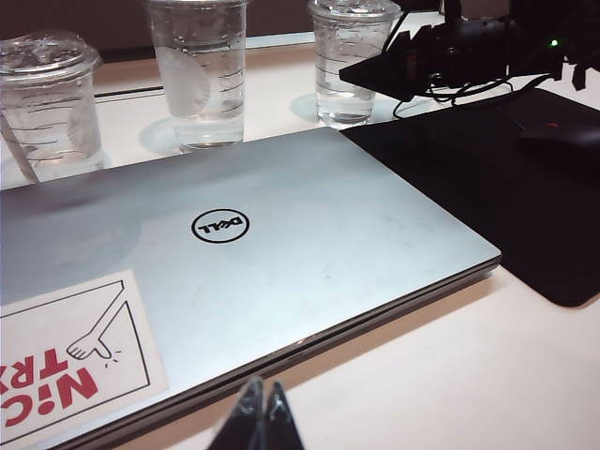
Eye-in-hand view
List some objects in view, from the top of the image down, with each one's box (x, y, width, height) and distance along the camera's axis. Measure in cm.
1. clear plastic cup: [146, 0, 102, 151], 34.1 cm
2. clear plastic cup: [308, 0, 92, 128], 42.3 cm
3. clear plastic cup: [0, 31, 104, 151], 30.9 cm
4. black mouse pad: [343, 89, 257, 218], 36.3 cm
5. black computer mouse: [519, 123, 81, 36], 42.7 cm
6. silver Dell laptop: [1, 128, 500, 321], 27.6 cm

